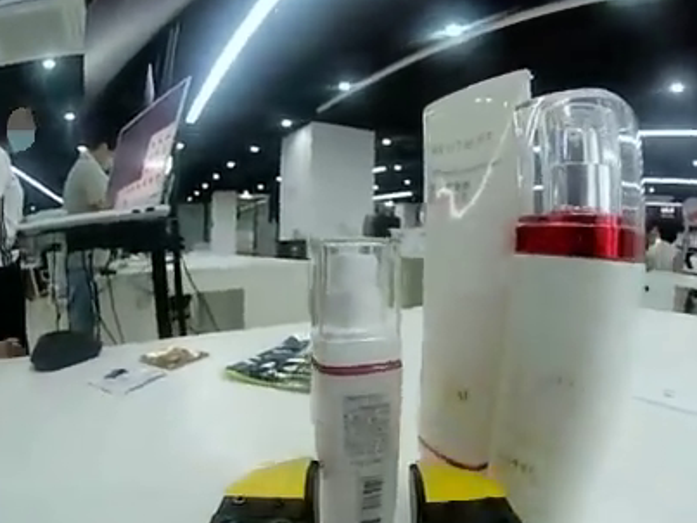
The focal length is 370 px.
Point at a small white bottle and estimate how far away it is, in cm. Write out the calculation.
Location: (355, 271)
Edge pixels: (312, 390), (400, 390)
Span in pixels = 400 - 312 = 88 px
True span ≈ 2.8 cm
Distance from the camera = focal length * true span / span in pixels = 370 * 2.8 / 88 = 11.8 cm
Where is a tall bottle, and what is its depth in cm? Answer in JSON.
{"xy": [562, 390], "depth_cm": 8.9}
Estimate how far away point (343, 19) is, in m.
2.416
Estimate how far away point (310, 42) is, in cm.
275.0
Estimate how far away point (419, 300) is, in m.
3.788
